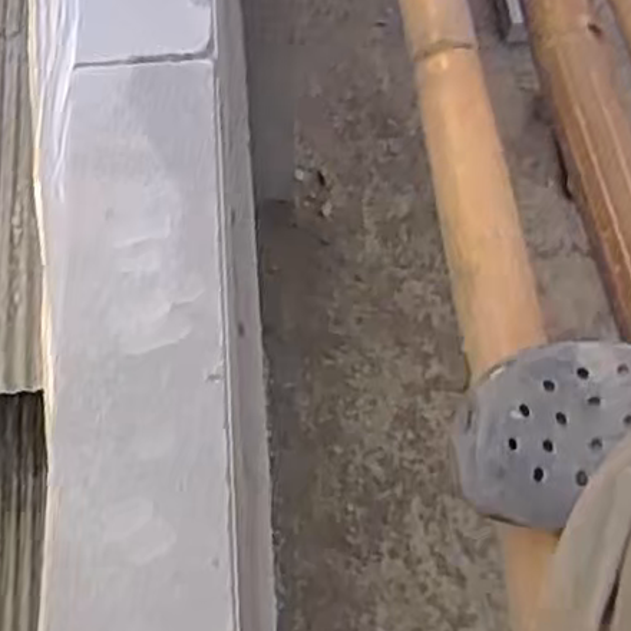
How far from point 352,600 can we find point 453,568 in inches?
12.35

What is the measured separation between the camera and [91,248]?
0.581m

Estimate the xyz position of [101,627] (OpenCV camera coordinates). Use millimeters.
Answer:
(-107, 154, 479)

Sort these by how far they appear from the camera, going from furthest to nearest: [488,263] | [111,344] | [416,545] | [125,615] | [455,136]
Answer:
[416,545], [455,136], [488,263], [111,344], [125,615]

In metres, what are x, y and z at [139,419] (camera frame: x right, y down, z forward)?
(-0.098, 0.057, 0.529)

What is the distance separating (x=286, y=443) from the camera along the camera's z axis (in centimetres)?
294.6

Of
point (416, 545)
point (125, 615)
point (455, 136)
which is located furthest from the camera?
point (416, 545)

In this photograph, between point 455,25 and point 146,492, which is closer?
point 146,492

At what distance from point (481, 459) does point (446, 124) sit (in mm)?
293

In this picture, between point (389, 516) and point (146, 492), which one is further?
point (389, 516)

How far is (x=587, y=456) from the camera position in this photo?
544mm

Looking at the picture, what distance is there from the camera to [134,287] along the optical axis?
57.0 centimetres

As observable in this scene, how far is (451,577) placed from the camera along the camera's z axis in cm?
284.5

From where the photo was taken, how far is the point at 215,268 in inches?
22.75

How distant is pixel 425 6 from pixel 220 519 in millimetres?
456

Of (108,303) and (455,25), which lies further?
(455,25)

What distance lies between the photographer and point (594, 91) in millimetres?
769

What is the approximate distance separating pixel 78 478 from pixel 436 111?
39.5 centimetres

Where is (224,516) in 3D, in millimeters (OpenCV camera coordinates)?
(-49, 106, 510)

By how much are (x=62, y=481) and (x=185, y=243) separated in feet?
0.532

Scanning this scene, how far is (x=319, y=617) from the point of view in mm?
2755

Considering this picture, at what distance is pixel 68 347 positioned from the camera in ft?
1.786

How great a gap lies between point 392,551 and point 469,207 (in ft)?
7.584
